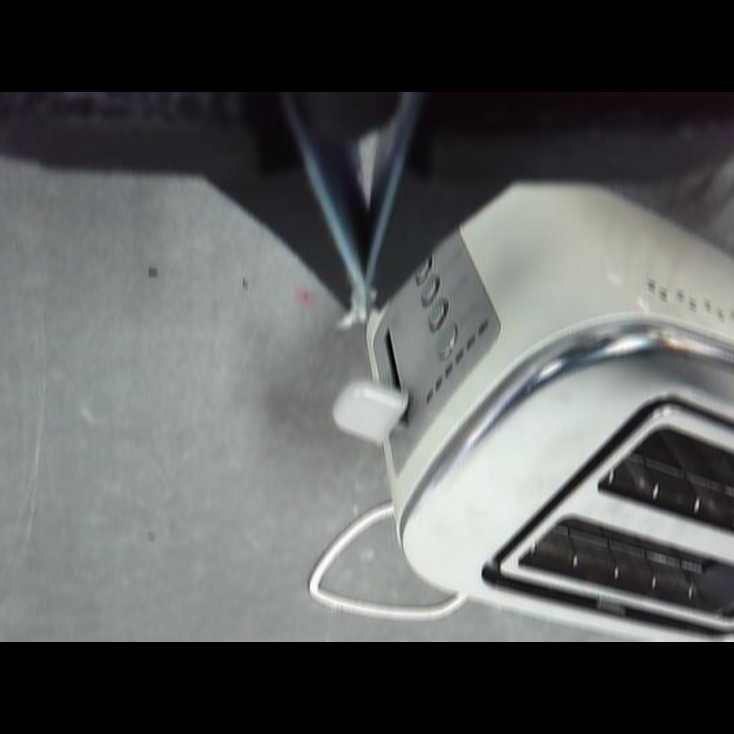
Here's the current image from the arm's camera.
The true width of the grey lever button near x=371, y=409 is 3 cm.
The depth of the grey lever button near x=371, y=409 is 28 cm.
